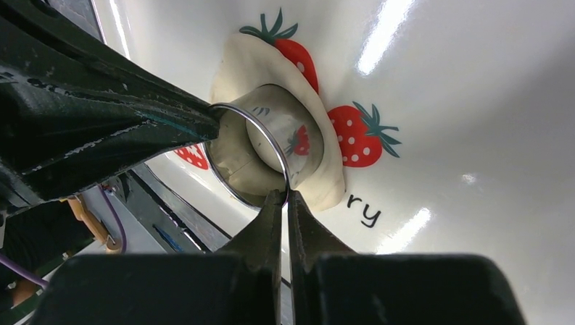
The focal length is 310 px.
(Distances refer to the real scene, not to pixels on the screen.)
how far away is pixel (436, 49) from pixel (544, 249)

85 mm.

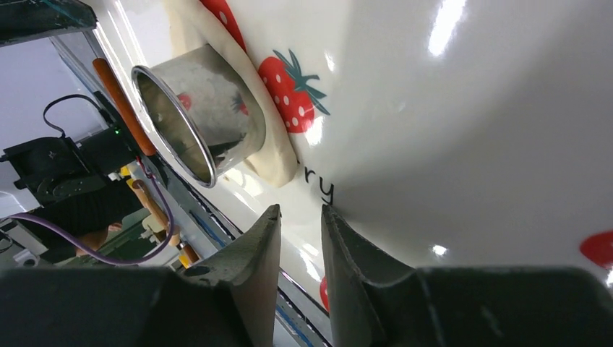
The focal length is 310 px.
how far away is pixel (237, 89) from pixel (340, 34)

56 mm.

